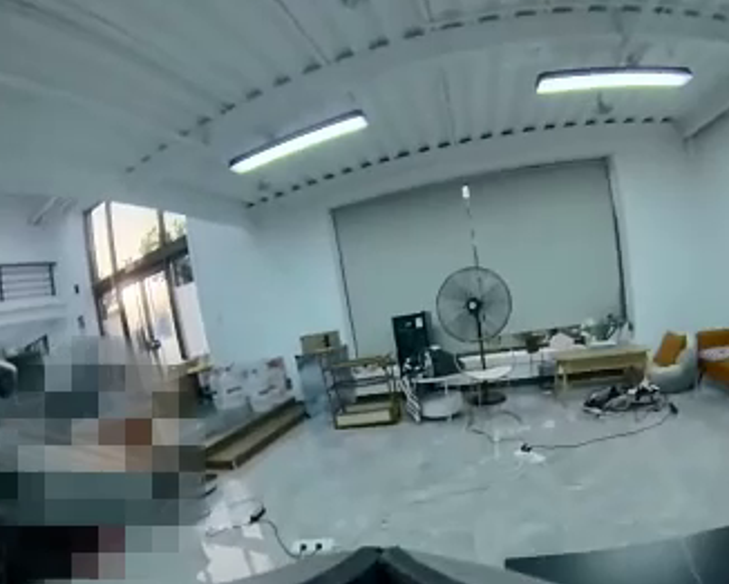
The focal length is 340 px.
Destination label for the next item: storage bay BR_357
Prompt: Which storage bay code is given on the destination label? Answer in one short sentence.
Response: The storage bay code is BR_357.

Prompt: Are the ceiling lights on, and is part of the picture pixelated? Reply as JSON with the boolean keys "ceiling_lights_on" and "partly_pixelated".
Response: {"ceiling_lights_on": true, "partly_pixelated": true}

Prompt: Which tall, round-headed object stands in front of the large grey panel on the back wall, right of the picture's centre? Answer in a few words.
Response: A standing fan

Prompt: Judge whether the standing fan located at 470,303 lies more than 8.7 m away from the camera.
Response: No

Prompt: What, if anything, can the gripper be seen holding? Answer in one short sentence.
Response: The gripper isn't visibly holding anything.

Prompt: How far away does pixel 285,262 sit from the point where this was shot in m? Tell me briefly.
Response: I'd say 4.75 m.

